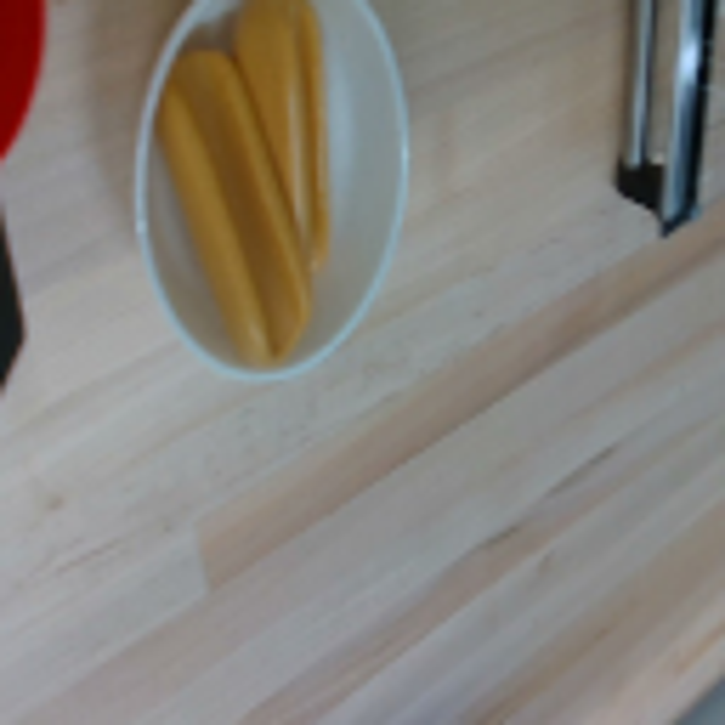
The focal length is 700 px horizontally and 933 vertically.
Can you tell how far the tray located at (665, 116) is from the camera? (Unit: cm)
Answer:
38.4 centimeters
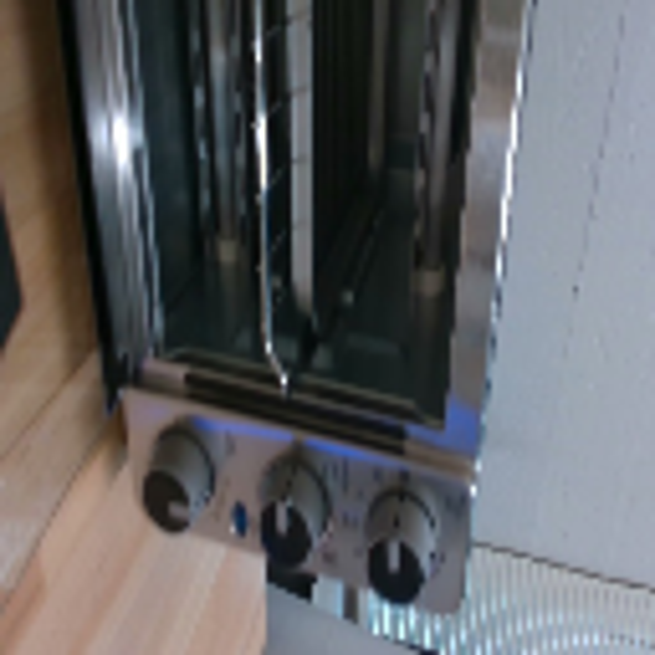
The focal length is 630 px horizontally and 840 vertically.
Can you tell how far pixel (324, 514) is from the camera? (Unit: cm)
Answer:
32.7 centimeters
